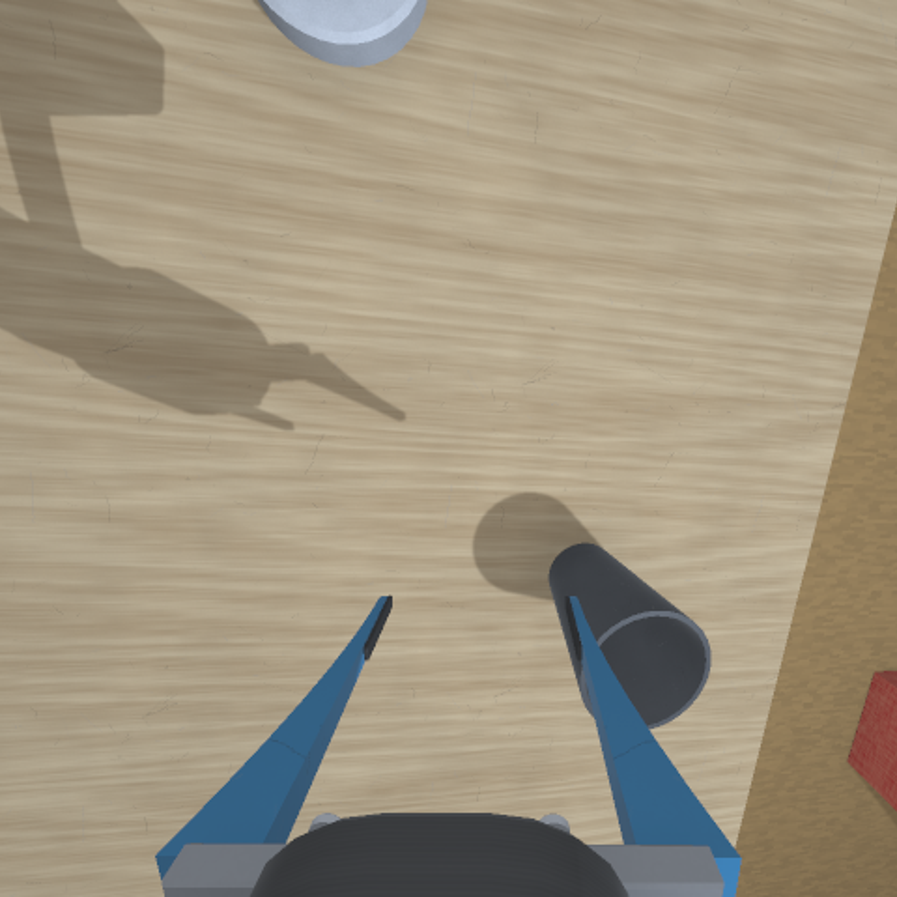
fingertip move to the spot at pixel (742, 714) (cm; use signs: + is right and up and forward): 22, -22, 17
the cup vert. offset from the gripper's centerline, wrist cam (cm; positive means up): -9
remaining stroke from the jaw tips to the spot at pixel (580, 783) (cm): 15
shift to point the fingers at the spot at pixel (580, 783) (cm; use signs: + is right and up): 7, -27
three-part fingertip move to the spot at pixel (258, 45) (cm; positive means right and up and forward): -12, 24, 12
